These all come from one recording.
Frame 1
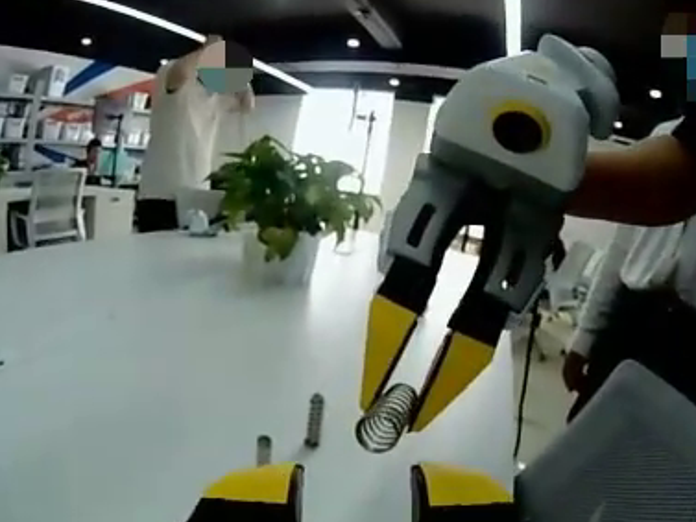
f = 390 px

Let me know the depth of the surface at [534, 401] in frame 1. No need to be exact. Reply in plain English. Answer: It's about 2.0 metres away.
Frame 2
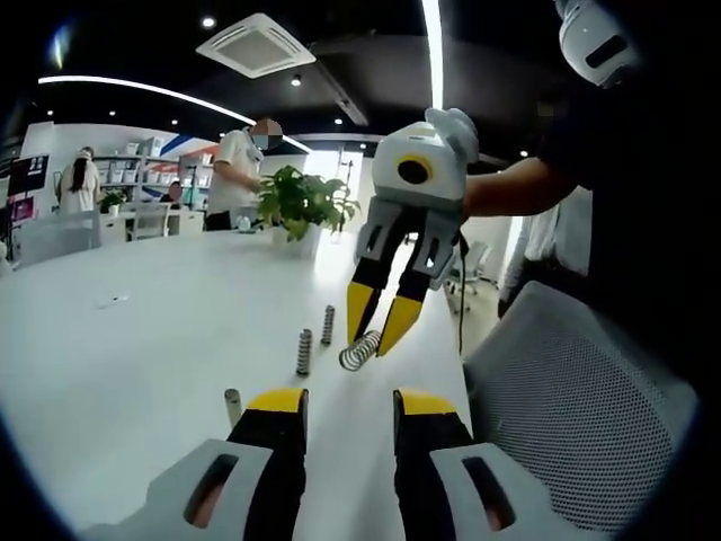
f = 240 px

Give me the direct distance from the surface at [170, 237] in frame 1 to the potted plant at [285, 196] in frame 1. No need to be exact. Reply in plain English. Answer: About 0.7 metres apart.
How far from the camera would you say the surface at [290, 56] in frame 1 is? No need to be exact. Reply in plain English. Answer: Roughly 5.0 metres.
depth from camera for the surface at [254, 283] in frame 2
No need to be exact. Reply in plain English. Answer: Somewhere near 0.5 metres.
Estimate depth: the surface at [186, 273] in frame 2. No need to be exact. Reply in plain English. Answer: Looks like 0.5 metres.
